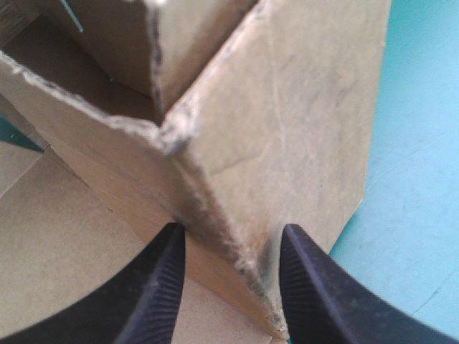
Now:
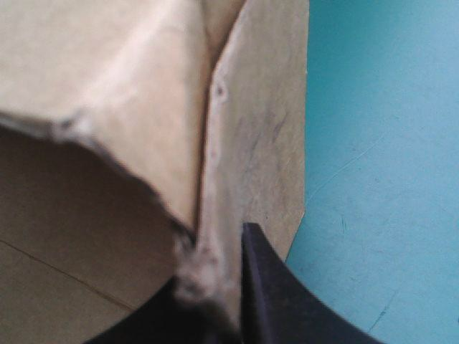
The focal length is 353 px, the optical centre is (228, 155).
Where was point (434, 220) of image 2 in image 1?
out of view
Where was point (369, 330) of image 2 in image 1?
[421, 305]
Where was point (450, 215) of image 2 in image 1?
out of view
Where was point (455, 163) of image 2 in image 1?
out of view
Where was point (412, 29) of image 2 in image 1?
out of view
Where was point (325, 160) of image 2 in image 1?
[390, 148]
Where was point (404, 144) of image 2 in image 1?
out of view
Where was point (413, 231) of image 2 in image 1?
out of view
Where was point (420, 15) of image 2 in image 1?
out of view
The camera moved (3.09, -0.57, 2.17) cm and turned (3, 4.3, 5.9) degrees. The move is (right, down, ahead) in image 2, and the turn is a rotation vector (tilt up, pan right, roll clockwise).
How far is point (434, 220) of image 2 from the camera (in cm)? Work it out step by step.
Match in image 1: out of view, so can't triangulate
Depth by eye ≈ 21.1 cm
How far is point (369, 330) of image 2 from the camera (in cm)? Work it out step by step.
Match in image 1: (421, 305)
Lens distortion: small
Without the rotation = (421, 305) rotated by (-3, -4.3, -5.9) degrees = (407, 302)
Shift in x = 407 - 369 = 38 px
Pixels from centre = 407 - 228 = 179 px
Depth = (focal length × move right - pixels from centre × move ahead) / shift = (353 × 3.09 - 179 × 2.17) / 38 = (1090.77 - 388.43) / 38 = 702.34 / 38 = 18.5 cm
